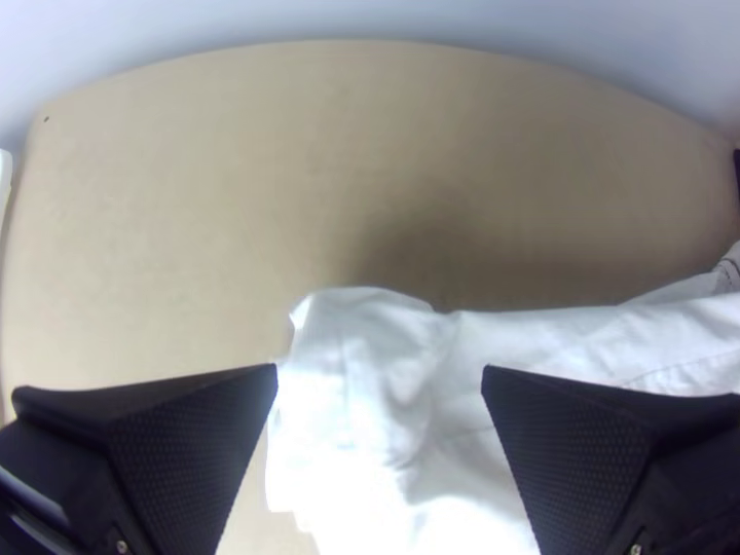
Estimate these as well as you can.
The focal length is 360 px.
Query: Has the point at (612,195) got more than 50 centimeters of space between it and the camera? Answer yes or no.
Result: no
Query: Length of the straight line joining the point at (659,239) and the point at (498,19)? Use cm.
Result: 32.5
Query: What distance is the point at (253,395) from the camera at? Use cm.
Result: 9.2
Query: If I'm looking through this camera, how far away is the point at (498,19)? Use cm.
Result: 33.9
